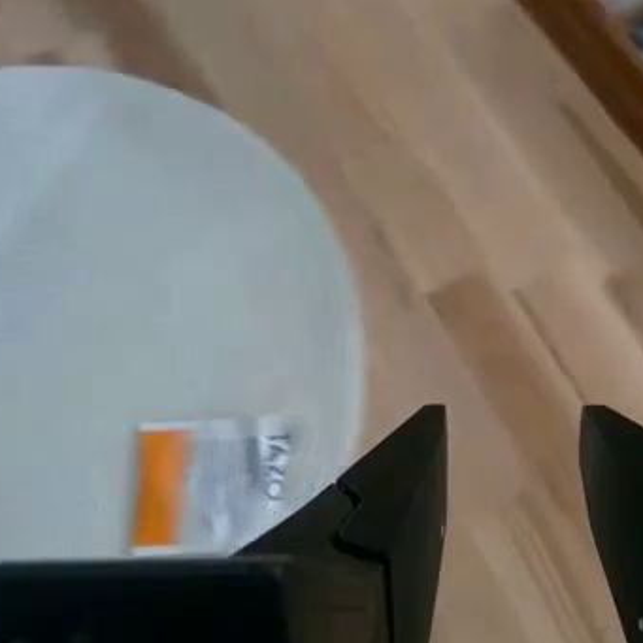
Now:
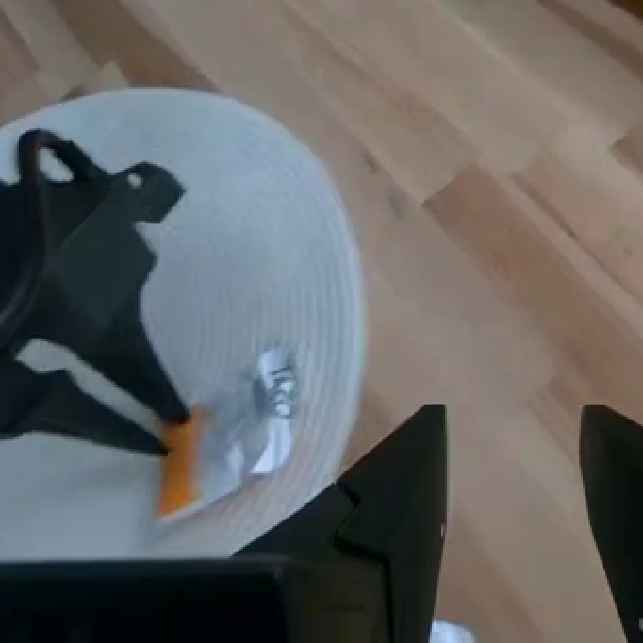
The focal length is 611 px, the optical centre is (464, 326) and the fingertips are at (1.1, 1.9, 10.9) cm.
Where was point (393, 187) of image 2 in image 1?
[400, 269]
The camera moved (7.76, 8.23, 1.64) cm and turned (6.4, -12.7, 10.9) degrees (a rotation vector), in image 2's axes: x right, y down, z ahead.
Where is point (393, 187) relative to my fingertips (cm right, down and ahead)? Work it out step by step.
Match in image 1: (400, 269)
Lens distortion: small
Without the rotation = (400, 269) rotated by (-6.4, 12.7, -10.9) degrees = (532, 337)
Shift in y = 337 - 187 = 150 px
Pixels from centre = 337 - 326 = 11 px
Depth = (focal length * move down - pixels from centre * move ahead) / shift = (611 * 8.23 - 11 * 1.64) / 150 = (5028.53 - 18.04) / 150 = 5010.49 / 150 = 33.4 cm
Right of the camera = (x - centre x) * depth / focal length = (393 - 464) * 33.4 / 611 = -3.9 cm
Down from the camera = (y - centre y) * depth / focal length = (187 - 326) * 33.4 / 611 = -7.6 cm
From the fingertips = (right, down, depth) - fingertips = (-3.9, -7.6, 33.4) - (1.1, 1.9, 10.9) = (-5.0, -9.5, 22.5) cm
Between the fingers? no
